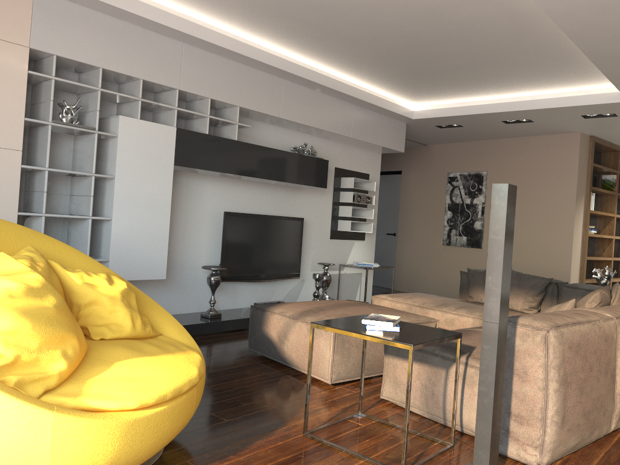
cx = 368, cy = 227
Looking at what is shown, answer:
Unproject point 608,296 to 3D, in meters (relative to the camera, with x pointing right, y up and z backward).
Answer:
(1.57, -0.46, -3.48)

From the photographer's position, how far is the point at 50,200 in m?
4.07

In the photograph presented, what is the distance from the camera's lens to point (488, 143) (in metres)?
8.02

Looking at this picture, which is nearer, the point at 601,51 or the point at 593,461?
the point at 593,461

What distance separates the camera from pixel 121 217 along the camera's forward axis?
4.15 meters

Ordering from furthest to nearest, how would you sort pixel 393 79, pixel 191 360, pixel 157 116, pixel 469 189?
pixel 469 189
pixel 393 79
pixel 157 116
pixel 191 360

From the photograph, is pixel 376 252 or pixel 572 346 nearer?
pixel 572 346

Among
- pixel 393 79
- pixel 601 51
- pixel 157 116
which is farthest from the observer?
pixel 393 79

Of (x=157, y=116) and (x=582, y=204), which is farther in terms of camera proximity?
(x=582, y=204)

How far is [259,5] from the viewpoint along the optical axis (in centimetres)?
407

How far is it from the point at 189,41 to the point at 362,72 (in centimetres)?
188

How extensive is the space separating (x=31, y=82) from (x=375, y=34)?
2662 mm

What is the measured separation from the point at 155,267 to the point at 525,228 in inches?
199

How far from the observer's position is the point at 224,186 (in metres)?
5.37

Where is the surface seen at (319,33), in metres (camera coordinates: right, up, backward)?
(-0.42, 1.67, -4.59)

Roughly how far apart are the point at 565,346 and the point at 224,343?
292 cm

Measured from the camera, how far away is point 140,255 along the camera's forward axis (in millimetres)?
4289

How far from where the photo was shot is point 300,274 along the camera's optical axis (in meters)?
6.08

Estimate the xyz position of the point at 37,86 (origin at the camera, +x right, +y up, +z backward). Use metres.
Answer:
(-2.40, 1.02, -3.86)

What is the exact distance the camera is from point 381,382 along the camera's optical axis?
3.64 metres

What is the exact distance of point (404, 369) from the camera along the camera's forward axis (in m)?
3.05

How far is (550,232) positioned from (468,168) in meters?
1.71

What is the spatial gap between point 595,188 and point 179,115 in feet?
17.9
